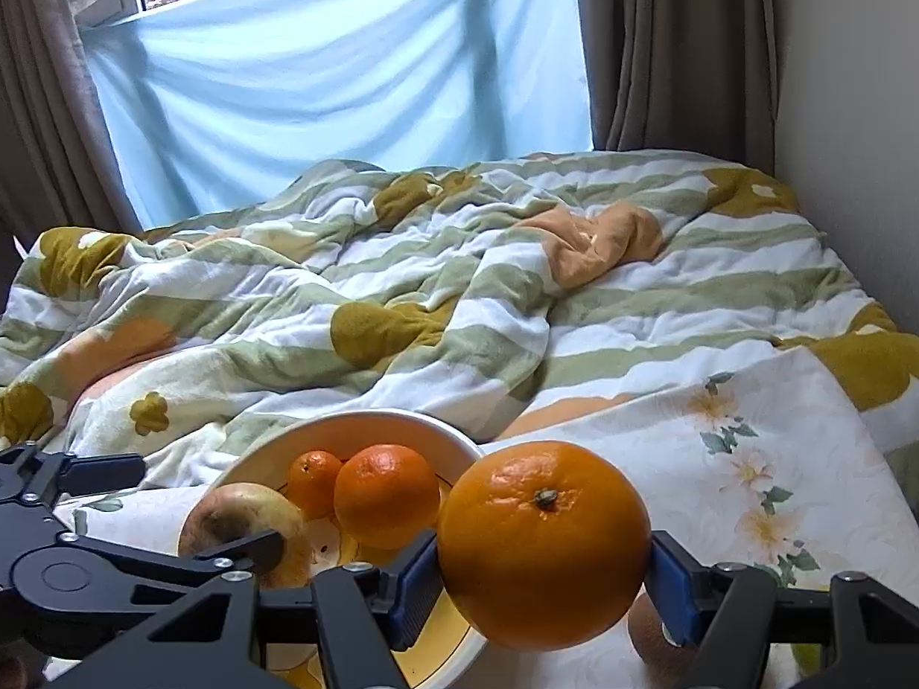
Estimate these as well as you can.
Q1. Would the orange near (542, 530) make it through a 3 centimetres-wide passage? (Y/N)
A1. N

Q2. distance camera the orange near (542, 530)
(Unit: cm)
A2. about 11.4 centimetres

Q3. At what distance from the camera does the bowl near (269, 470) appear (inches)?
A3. about 12.2 inches

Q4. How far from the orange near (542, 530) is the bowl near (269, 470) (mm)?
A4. about 257 millimetres

